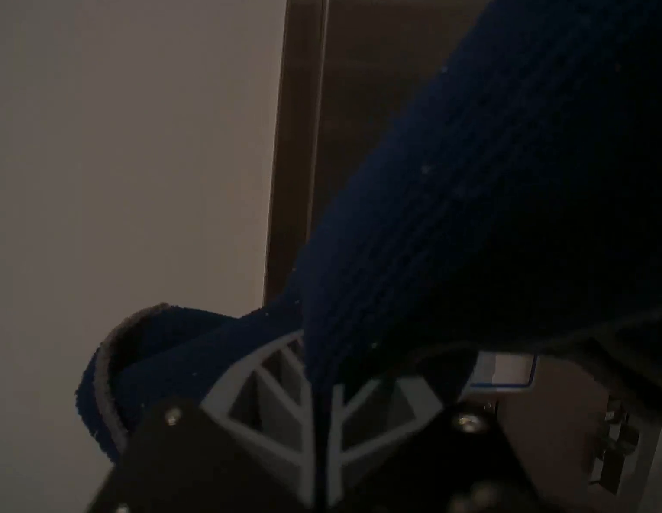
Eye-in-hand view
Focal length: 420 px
(1) Compared with the spot at pixel (371, 127), is the spot at pixel (70, 430) closer to the camera?
Solution: nope
(2) Are the camera and the spot at pixel (13, 463) separated by more than 0.7 m?
Solution: nope
(3) How far away does the spot at pixel (423, 45) sit from the point where this was shot?
Solution: Somewhere near 0.236 m.
(4) how far between the spot at pixel (70, 430) and the spot at pixel (423, 45)
Solution: Estimated: 0.345 m.
(5) Estimate how far the spot at pixel (287, 74) lies from the spot at pixel (13, 463) in the physical scene.
Solution: They're about 0.339 m apart.
(6) how far away is the spot at pixel (24, 311) from the camera in this shot
Solution: 0.260 m or so.
(7) the camera and the spot at pixel (287, 74) less than 0.13 m apart?
Solution: nope
